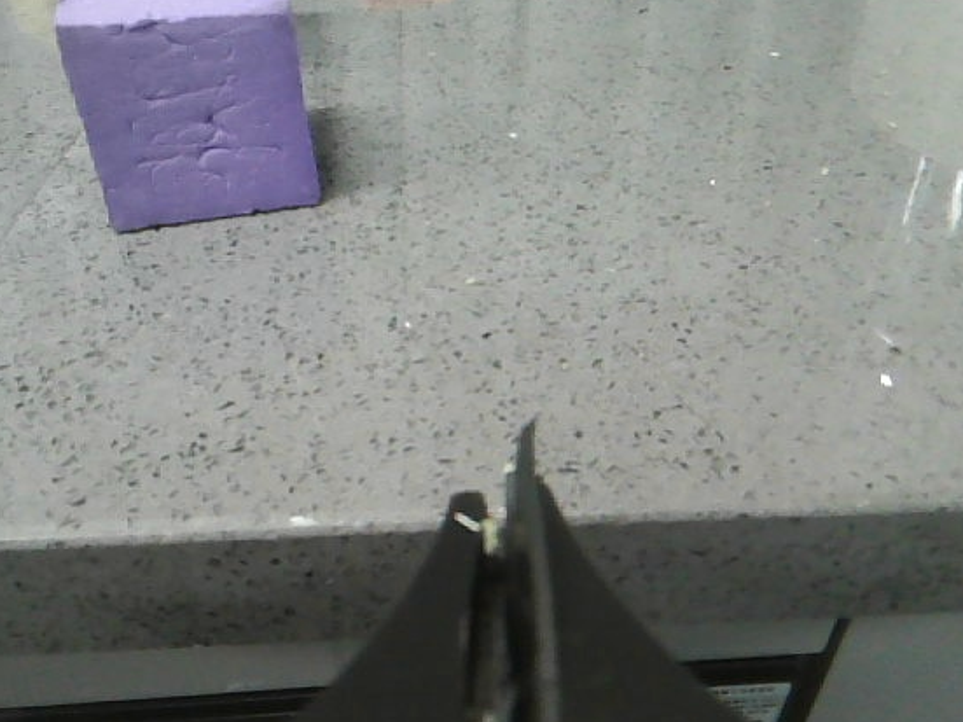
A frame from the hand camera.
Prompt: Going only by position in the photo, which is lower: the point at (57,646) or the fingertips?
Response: the point at (57,646)

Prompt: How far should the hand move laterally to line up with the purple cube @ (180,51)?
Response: left: 8.3 centimeters

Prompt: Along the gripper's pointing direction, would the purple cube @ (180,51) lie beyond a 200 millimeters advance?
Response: no

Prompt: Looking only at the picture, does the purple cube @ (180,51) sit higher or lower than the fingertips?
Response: higher

